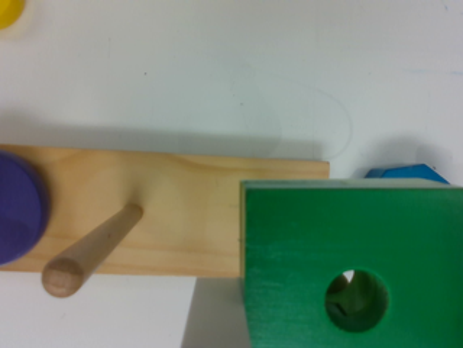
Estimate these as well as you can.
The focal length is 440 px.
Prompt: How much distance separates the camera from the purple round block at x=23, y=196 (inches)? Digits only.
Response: 11.4

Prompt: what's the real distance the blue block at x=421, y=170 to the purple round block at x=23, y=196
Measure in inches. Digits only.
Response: 10.7

